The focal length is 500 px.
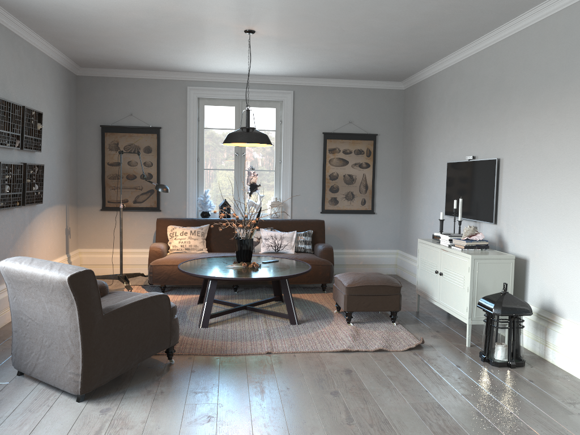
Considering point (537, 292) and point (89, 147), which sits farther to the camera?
point (89, 147)

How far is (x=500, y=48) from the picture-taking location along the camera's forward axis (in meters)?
4.63

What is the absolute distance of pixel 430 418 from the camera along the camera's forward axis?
285 cm

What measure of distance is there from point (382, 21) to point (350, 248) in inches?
140

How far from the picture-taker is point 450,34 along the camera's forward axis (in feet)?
15.6

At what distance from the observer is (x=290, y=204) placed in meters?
7.02

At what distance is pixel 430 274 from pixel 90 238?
448 cm

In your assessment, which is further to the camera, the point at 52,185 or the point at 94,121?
the point at 94,121

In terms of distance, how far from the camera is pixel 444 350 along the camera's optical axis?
4.02 m

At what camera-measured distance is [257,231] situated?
245 inches

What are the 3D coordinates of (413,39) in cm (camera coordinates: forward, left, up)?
(496, -122, 172)

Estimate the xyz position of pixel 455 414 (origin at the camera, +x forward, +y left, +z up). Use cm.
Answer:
(290, -95, -116)

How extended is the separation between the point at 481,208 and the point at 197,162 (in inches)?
150

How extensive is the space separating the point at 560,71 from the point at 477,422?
104 inches

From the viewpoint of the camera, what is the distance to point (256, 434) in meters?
2.64

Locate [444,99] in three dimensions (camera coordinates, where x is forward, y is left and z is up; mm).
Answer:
(5819, -1788, 1324)

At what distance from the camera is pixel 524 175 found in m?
4.23

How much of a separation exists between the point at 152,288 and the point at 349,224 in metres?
2.87

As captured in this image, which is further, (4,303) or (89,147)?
(89,147)

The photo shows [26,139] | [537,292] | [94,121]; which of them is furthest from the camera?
[94,121]

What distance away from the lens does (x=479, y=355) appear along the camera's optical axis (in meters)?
3.88

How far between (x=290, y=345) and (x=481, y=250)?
1847 mm

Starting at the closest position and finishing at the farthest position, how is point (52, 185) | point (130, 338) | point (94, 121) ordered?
point (130, 338) < point (52, 185) < point (94, 121)
